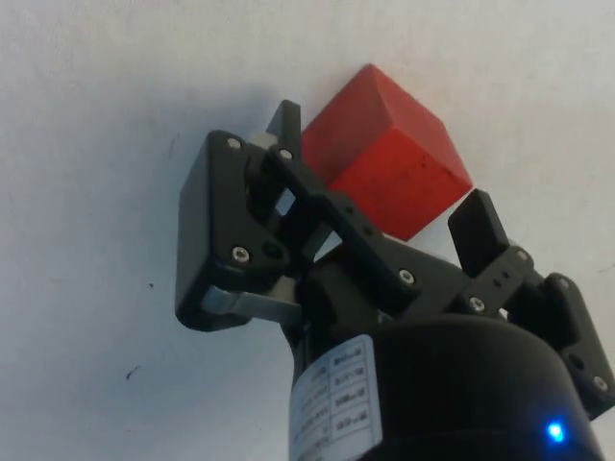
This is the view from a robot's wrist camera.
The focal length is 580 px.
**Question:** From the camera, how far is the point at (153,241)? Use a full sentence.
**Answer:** In camera coordinates, the point at (153,241) has a depth of 29.7 centimeters.

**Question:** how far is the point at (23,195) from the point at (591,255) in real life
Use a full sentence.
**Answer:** The segment joining the point at (591,255) and the point at (23,195) has a length of 30.5 centimeters.

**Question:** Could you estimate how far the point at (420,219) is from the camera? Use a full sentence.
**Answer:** Measured from the camera, the point at (420,219) is 23.6 centimeters away.

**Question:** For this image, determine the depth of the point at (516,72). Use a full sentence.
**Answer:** The point at (516,72) lies at roughly 25.5 centimeters from the camera.

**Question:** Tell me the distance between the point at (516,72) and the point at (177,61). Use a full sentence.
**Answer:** The 3D distance between the point at (516,72) and the point at (177,61) comes to 14.4 centimeters.

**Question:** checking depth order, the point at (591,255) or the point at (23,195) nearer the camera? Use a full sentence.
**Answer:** In this photo, of the point at (591,255) and the point at (23,195), the one closer to the camera is the point at (23,195).

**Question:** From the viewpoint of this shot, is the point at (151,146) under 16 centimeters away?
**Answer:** Nope

